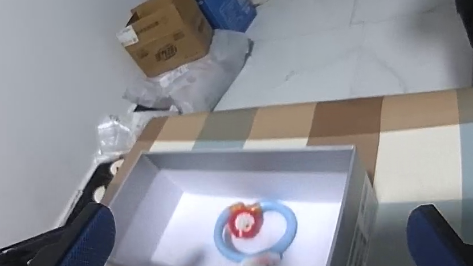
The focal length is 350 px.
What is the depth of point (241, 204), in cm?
25.4
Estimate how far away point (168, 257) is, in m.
0.264
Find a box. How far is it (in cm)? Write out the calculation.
Position in the image: (166, 34)
Opposite edges: (129, 54), (201, 12)
Size in the image = sqrt((201 - 129)^2 + (54 - 12)^2) = 83 px
Actual size: about 29.5 cm
Distance = focal length * actual size / size in the image = 350 * 29.5 / 83 = 124.4 cm
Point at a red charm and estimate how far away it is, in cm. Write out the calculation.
Position in the image: (245, 221)
Opposite edges: (228, 219), (263, 222)
Size in the image = sqrt((263 - 228)^2 + (222 - 219)^2) = 35 px
Actual size: about 2.5 cm
Distance = focal length * actual size / size in the image = 350 * 2.5 / 35 = 25.0 cm
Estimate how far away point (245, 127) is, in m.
0.348
